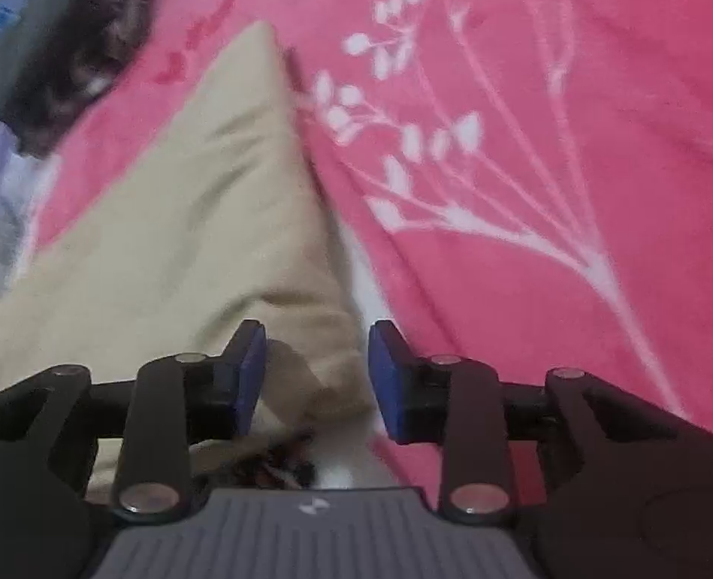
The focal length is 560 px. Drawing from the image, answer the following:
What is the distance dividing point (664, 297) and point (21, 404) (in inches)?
5.69

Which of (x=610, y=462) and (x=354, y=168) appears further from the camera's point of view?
(x=354, y=168)

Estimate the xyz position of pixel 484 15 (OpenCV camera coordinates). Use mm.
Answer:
(59, -121, 224)

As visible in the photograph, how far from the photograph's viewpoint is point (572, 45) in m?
0.184

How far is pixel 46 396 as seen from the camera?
0.082 m

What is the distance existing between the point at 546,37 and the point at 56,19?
22.22 inches

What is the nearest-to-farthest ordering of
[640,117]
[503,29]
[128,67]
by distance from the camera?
[640,117] < [503,29] < [128,67]

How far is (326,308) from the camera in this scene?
0.619ft

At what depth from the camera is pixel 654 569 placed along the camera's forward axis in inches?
1.88

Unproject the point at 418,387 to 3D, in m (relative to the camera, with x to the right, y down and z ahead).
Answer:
(0.011, 0.018, 0.101)

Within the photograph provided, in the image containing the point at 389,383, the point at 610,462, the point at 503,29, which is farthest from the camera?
the point at 503,29

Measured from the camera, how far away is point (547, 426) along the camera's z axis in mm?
89

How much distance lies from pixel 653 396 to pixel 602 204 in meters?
0.060

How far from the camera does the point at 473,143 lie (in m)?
0.198

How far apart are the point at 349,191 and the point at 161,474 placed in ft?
0.595

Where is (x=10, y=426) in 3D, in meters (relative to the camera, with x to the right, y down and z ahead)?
(-0.054, 0.023, 0.074)

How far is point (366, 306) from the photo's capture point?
201mm

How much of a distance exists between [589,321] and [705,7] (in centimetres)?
11.8

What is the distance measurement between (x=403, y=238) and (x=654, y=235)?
92mm

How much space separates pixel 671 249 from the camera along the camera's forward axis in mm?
133

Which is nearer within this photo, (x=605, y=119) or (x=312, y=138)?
(x=605, y=119)

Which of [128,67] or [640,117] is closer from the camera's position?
[640,117]

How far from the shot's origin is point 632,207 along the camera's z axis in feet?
0.478
